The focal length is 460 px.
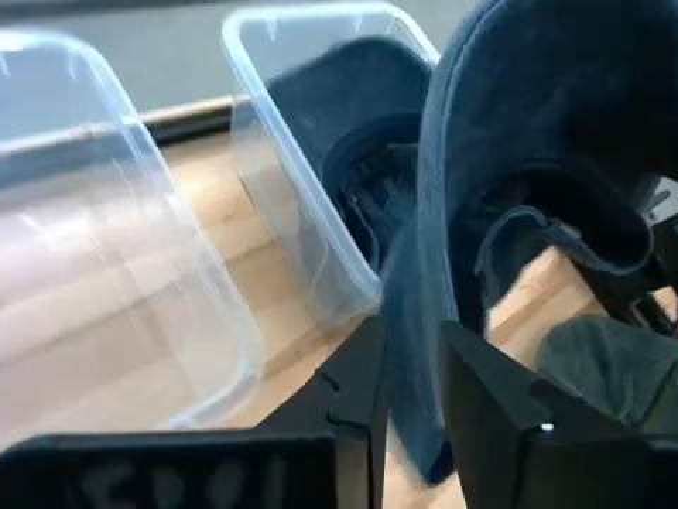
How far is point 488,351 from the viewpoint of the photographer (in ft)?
0.275

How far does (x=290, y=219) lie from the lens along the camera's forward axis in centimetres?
41.9

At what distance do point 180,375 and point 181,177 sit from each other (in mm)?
191

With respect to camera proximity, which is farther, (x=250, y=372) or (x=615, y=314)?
(x=615, y=314)

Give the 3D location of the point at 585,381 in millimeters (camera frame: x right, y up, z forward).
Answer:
(288, -148, 508)

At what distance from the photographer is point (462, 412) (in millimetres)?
82

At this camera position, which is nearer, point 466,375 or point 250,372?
point 466,375

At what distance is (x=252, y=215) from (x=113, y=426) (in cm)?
21.9

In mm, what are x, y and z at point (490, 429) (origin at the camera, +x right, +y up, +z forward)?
(24, -27, 69)

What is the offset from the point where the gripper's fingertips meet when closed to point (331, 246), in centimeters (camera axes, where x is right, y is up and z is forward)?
(-2.4, 2.6, 21.4)

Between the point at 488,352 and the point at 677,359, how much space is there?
0.553 meters

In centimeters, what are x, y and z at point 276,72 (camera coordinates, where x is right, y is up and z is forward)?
(-5.6, 16.4, 41.9)

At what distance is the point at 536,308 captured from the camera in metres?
0.547

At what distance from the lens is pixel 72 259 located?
409mm

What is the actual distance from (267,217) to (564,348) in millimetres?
374

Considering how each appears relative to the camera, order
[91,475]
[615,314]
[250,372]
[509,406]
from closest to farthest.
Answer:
[91,475] < [509,406] < [250,372] < [615,314]

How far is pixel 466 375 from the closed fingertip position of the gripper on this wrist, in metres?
0.029

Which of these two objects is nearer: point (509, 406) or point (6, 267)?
point (509, 406)

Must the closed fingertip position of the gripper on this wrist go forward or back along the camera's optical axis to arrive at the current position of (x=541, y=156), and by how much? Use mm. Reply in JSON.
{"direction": "forward", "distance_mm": 96}

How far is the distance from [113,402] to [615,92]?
1.304 ft

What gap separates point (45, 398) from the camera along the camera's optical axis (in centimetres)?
36.0

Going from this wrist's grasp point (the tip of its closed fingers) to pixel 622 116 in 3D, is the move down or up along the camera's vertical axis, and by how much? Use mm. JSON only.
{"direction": "up", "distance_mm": 83}

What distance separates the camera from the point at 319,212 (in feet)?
1.054

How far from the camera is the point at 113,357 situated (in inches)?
15.29

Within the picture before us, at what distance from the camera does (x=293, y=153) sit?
1.085 feet

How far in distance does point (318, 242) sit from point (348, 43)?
18.3cm

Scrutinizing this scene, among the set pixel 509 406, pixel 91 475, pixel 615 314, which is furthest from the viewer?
pixel 615 314
